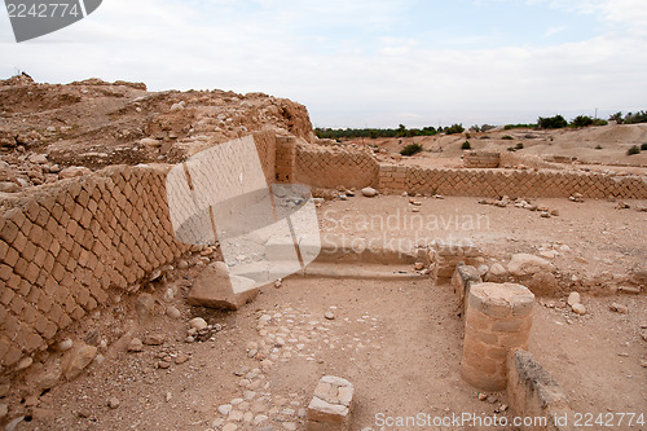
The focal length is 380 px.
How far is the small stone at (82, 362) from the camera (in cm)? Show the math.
Endpoints: (96, 347), (65, 378)
Actual span ~ 34.3 cm
Span in the image = sqrt((96 - 65)**2 + (378 - 347)**2) = 44 px
Distance from the camera = focal length * actual span / span in the image = 380 * 34.3 / 44 = 296.2 cm
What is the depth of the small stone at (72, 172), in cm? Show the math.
Endpoints: (58, 175), (90, 169)
Actual span ~ 37.3 cm
Span in the image = sqrt((90 - 58)**2 + (175 - 169)**2) = 33 px
Distance from the camera = focal length * actual span / span in the image = 380 * 37.3 / 33 = 429.5 cm
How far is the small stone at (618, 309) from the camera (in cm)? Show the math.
Endpoints: (609, 305), (628, 310)
Actual span ~ 21.9 cm
Span in the image = sqrt((628 - 609)**2 + (310 - 305)**2) = 20 px
Distance from the camera = focal length * actual span / span in the image = 380 * 21.9 / 20 = 416.1 cm
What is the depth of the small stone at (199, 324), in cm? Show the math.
Endpoints: (188, 324), (207, 324)
Actual span ~ 20.5 cm
Span in the image = 207 - 188 = 19 px
Distance from the camera = focal length * actual span / span in the image = 380 * 20.5 / 19 = 410.0 cm
